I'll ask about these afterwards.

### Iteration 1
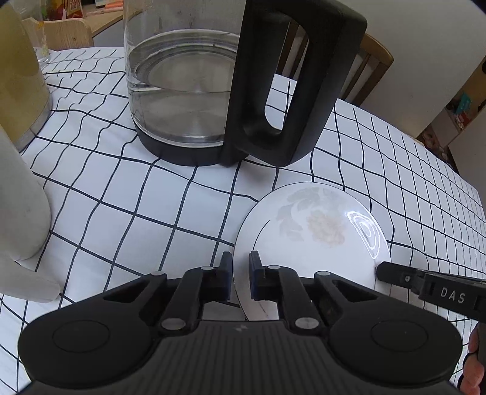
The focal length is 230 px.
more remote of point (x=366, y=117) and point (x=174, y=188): point (x=366, y=117)
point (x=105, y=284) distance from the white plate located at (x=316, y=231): 185 millimetres
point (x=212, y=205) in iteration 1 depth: 196 millimetres
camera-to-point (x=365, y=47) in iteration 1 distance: 630 millimetres

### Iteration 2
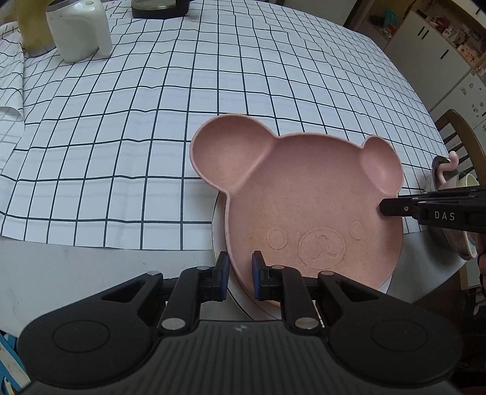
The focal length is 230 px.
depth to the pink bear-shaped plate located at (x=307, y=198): 198 millimetres
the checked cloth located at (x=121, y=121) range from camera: 238 millimetres
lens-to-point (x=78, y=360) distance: 36 millimetres

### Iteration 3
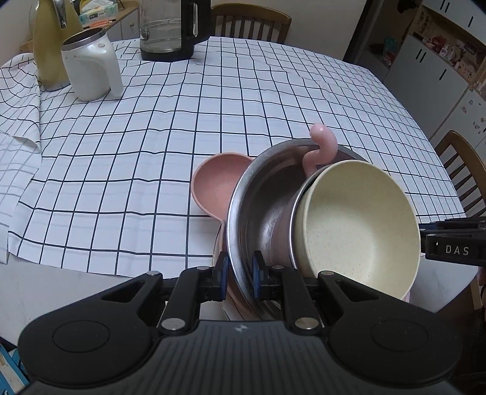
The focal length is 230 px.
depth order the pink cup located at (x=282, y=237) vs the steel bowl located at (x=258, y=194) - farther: the steel bowl
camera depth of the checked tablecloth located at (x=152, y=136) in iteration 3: 306 millimetres
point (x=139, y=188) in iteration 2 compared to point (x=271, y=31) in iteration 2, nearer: point (x=139, y=188) in iteration 2
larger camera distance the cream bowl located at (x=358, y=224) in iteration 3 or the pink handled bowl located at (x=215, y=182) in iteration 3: the pink handled bowl
